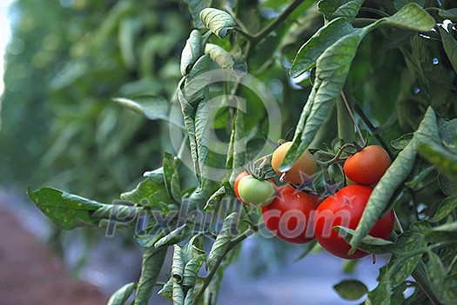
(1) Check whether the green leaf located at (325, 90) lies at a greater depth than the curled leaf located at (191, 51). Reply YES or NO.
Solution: NO
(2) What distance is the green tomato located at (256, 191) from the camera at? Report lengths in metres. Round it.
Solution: Close to 0.71 metres.
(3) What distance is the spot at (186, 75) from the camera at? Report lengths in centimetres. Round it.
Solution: Looks like 73 centimetres.
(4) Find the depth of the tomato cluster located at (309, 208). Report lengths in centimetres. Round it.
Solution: 73 centimetres from the camera.
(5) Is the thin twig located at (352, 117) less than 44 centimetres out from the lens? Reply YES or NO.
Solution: NO
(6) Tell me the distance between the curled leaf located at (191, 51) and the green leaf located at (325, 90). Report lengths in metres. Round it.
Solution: Somewhere around 0.17 metres.
